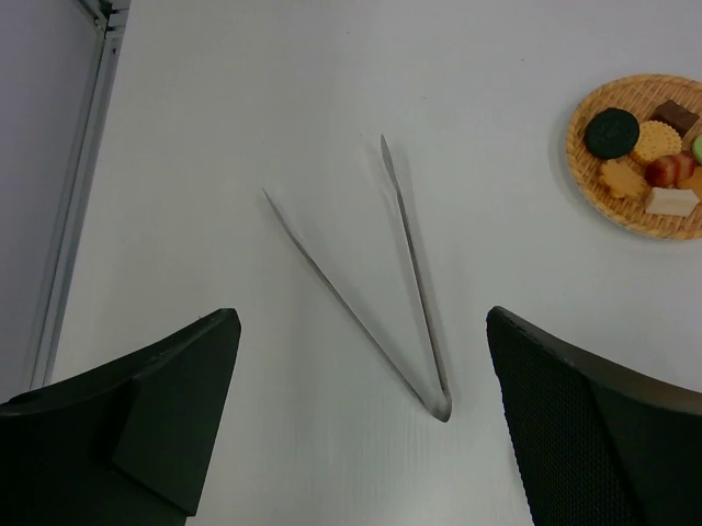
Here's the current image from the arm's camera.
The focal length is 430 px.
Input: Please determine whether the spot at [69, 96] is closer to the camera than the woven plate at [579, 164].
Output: no
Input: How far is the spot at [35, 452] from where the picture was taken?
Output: about 5.9 centimeters
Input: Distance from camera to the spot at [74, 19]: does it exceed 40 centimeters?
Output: yes
